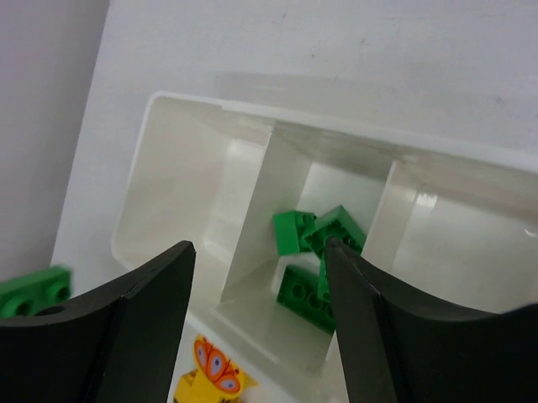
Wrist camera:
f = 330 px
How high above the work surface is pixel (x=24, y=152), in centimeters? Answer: ~5 centimeters
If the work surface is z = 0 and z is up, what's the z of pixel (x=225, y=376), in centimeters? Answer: ~3 centimeters
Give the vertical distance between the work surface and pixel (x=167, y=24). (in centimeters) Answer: ~0 centimeters
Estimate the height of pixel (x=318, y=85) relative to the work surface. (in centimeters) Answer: ~0 centimeters
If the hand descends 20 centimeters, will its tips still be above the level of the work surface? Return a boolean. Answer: false
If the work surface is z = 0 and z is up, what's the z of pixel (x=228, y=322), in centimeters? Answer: ~7 centimeters
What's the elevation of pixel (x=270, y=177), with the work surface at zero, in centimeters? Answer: ~5 centimeters
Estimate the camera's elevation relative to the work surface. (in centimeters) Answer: ~24 centimeters
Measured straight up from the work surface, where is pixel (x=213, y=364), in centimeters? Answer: ~3 centimeters
